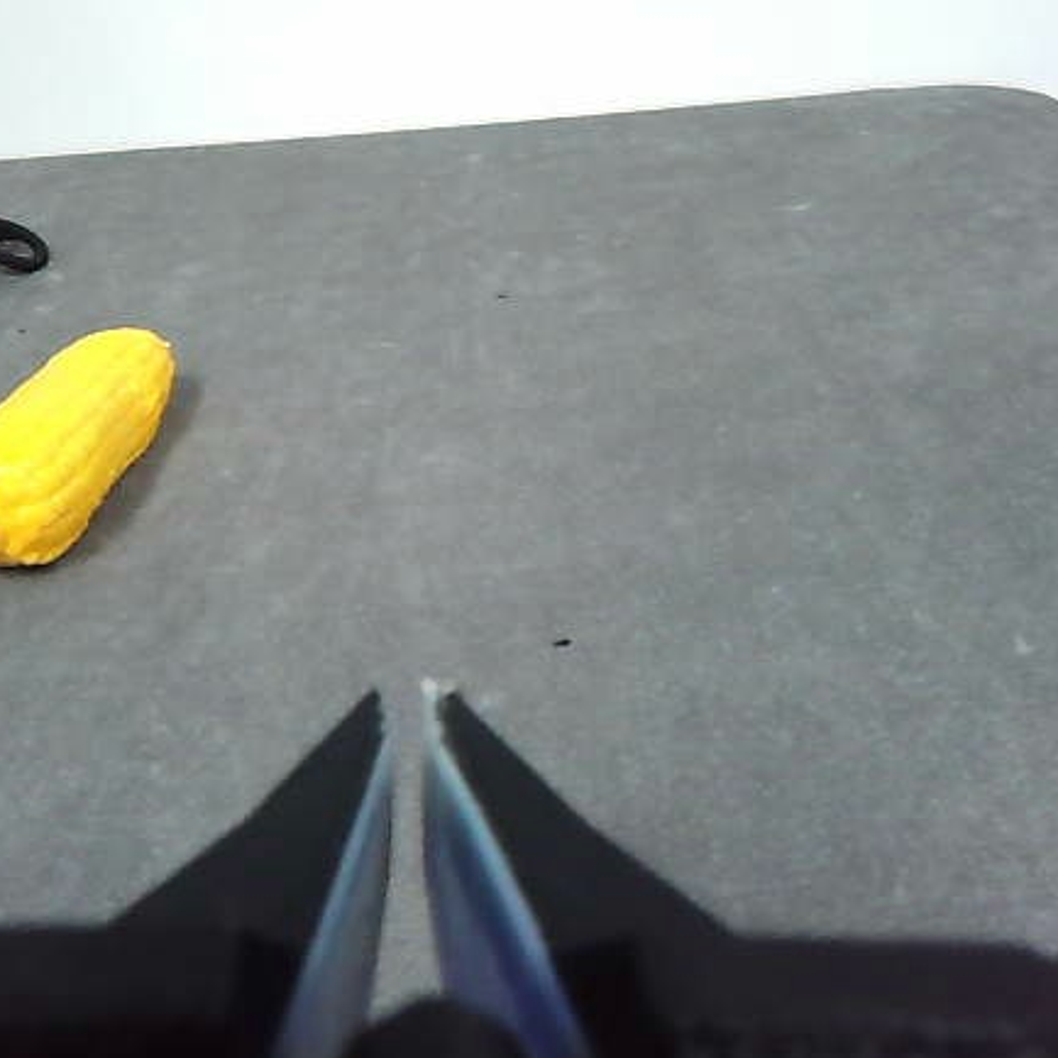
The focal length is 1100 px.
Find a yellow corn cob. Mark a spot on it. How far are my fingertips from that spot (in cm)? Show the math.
Where the fingertips would meet: at (420, 714), depth ~ 13.4 cm
Yellow corn cob: at (23, 480), depth ~ 33.3 cm
Forward = object depth - fingertip depth = 33.3 - 13.4 = 19.9 cm
Right of the fingertips ~ -12.0 cm
Down from the fingertips ~ -3.3 cm
Total distance = sqrt(forward**2 + right**2 + down**2) = sqrt(19.9**2 + (-12.0)**2 + (-3.3)**2) = 23.5 cm
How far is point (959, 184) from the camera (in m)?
0.581
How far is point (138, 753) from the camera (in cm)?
28.3
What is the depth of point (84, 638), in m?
0.322
